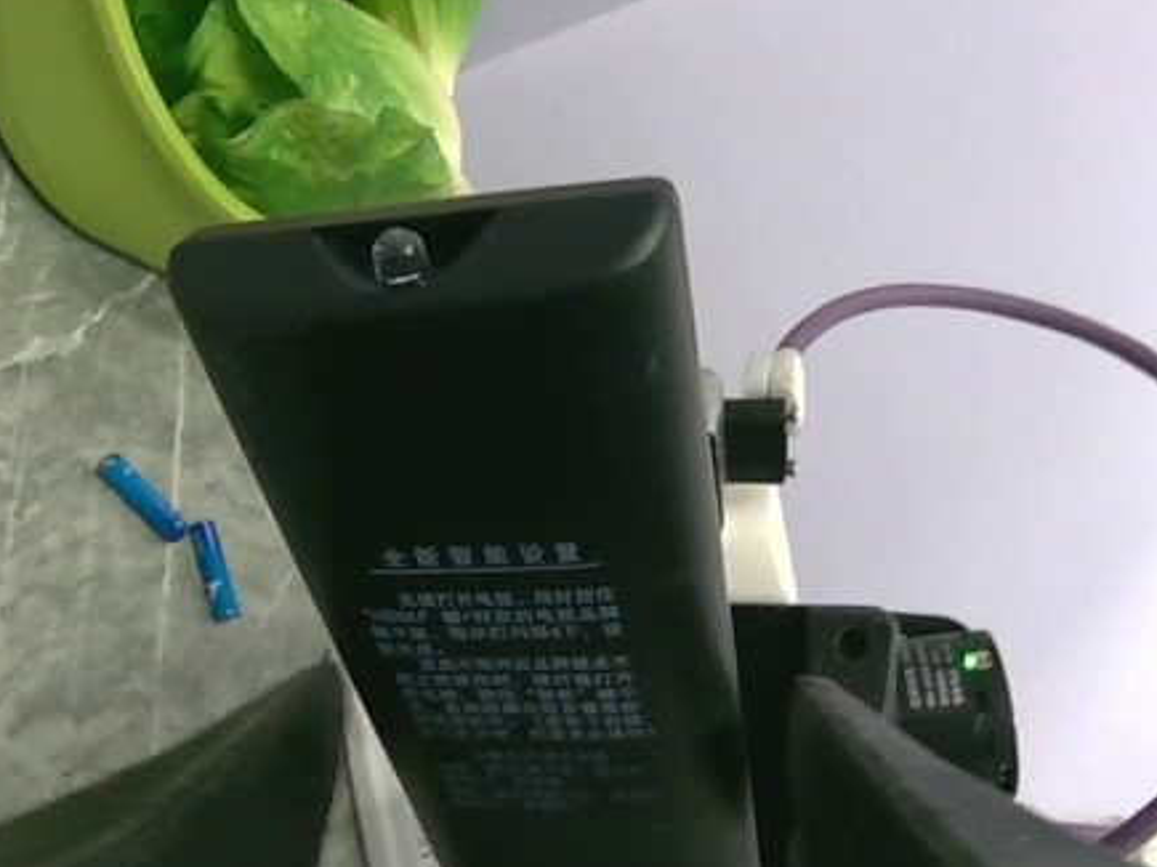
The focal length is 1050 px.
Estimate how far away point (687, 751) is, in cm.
12.8
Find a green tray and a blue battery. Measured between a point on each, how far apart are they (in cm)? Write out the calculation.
Green tray: pixel (81, 118), depth ≈ 36.0 cm
Blue battery: pixel (126, 482), depth ≈ 39.9 cm
Gap in the image plane ≈ 12.4 cm
Depth gap = 39.9 - 36.0 = 3.9 cm
Distance = √(gap in the image plane² + depth gap²) = √(12.4² + 3.9²) = 13.0 cm
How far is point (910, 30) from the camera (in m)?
0.811
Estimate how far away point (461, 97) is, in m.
0.906
